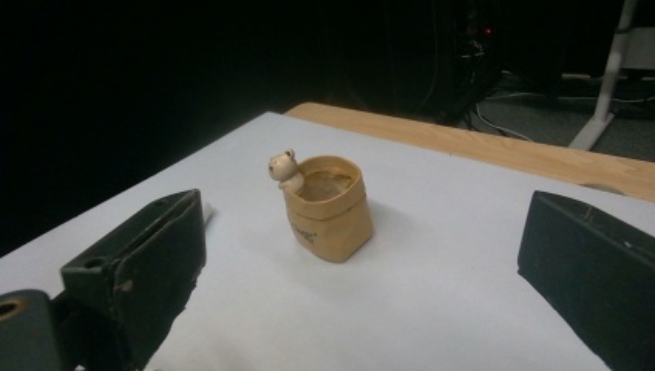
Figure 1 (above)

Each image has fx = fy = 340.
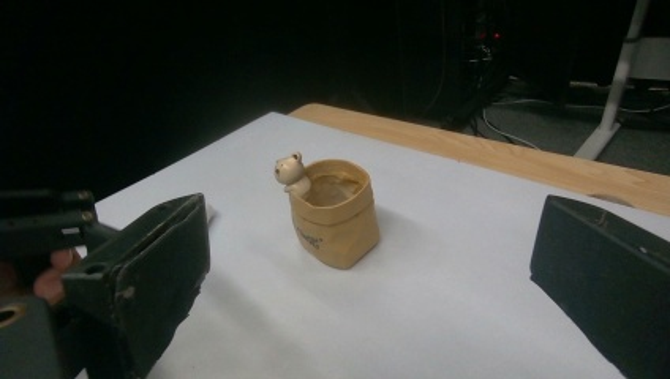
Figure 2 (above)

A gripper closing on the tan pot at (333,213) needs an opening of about eight centimetres.
